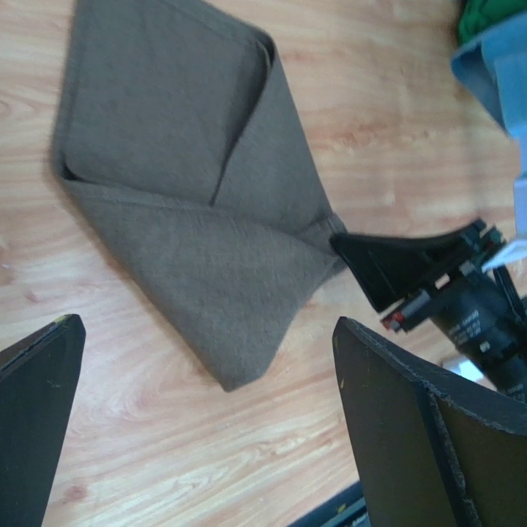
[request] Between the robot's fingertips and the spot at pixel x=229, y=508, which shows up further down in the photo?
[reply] the spot at pixel x=229, y=508
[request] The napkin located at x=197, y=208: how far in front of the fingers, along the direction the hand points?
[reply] about 204 mm
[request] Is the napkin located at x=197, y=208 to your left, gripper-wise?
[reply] yes
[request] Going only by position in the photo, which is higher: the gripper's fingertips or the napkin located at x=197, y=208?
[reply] the napkin located at x=197, y=208
